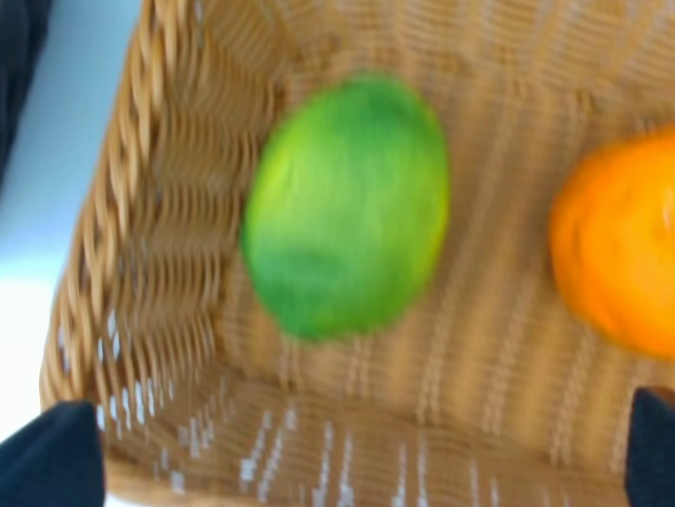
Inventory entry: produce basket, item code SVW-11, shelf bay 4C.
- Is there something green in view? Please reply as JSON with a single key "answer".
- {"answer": "yes"}
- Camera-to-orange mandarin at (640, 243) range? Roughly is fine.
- approximately 19 centimetres
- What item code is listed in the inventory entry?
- SVW-11
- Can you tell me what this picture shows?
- A slightly blurry view down into a tan woven basket holding a green fruit and an orange one, with dark gripper tips at the lower corners.
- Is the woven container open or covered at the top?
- Open at the top
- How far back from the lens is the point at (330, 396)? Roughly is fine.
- approximately 25 centimetres
